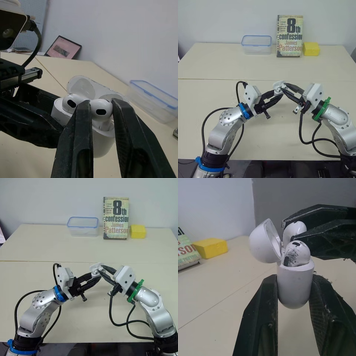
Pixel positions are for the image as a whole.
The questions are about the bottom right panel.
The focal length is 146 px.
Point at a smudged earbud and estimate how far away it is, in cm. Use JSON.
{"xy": [296, 254], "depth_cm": 7.3}
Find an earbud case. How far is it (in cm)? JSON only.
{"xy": [295, 285], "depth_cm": 7.5}
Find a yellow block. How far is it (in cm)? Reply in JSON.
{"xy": [210, 247], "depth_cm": 52.8}
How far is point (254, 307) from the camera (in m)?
0.07
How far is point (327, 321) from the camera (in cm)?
6.1
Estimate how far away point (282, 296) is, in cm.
8.2
